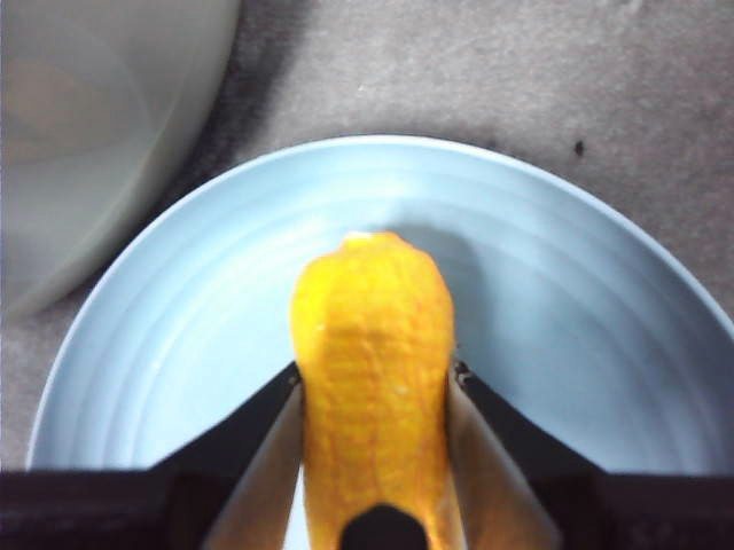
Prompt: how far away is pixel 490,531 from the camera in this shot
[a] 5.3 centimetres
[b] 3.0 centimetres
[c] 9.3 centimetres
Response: c

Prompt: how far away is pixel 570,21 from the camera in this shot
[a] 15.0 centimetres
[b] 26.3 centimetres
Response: a

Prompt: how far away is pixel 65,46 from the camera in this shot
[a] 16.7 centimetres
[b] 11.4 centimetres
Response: b

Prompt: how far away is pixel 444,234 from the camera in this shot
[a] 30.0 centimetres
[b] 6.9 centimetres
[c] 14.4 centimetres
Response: c

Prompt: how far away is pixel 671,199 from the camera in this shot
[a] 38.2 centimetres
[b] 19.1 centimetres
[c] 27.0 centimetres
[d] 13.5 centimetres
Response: d

